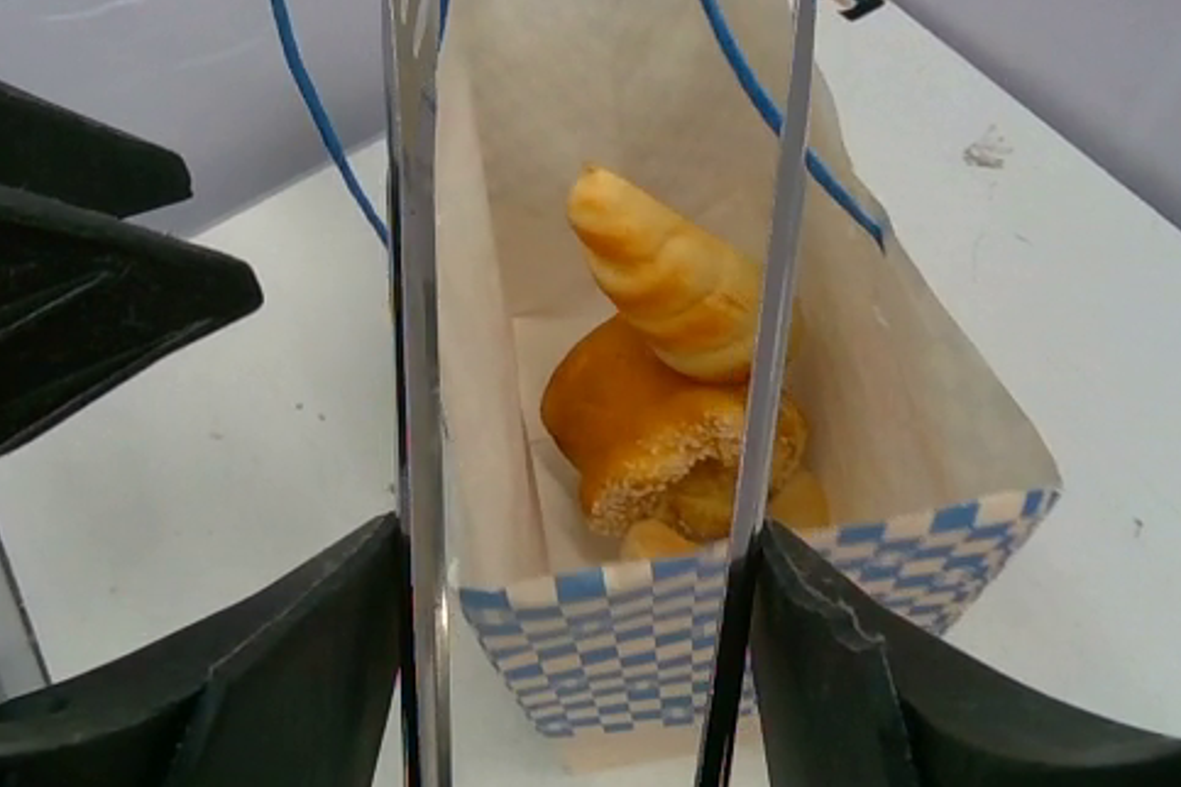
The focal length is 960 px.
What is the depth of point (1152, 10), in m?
0.536
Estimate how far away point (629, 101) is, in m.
0.423
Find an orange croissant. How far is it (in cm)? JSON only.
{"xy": [678, 284], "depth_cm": 36.5}
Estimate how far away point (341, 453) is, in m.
0.566
